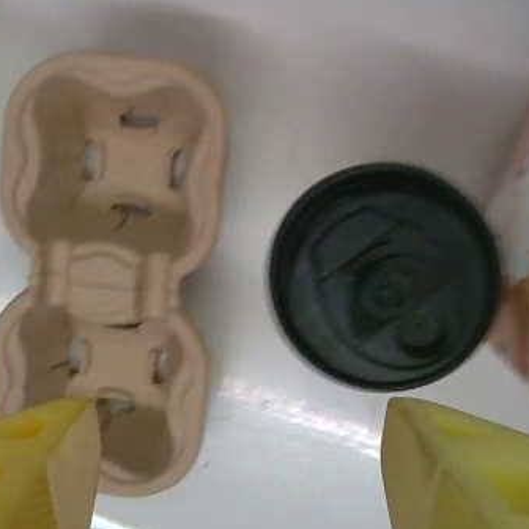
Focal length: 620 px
1. After a pan to centre the black lid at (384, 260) that stops halfway, on which side of centre does the black lid remain, left or right?
1: right 2: left
1
2. For someone facing the lens head-on, which arm, left or right, could reach the black lid without crossing their body?
1: right 2: left
2
